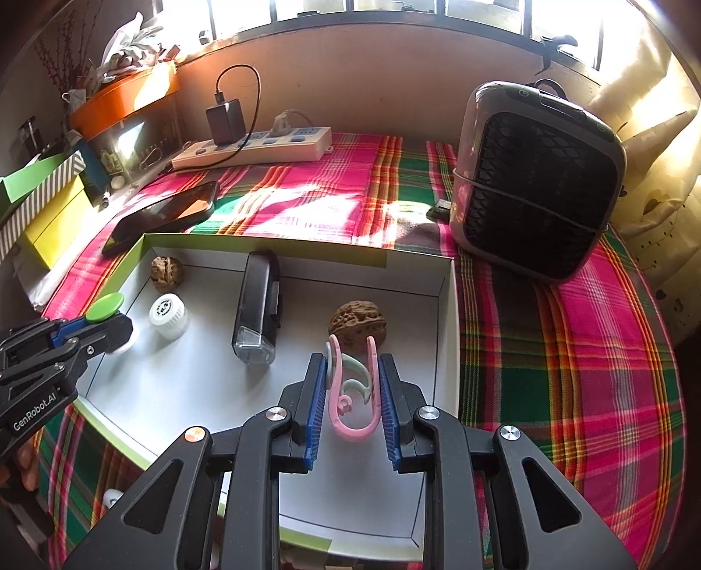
the point at (547, 187) camera depth:
12 cm
measured distance the white power strip at pixel (253, 149) to the shallow white box at pixel (183, 395):
31 cm
less depth (the shallow white box at pixel (183, 395) vs the white power strip at pixel (253, 149)):
the shallow white box
viewer distance to the point at (284, 167):
30 cm
measured distance the point at (282, 229) to the point at (547, 187):
20 cm
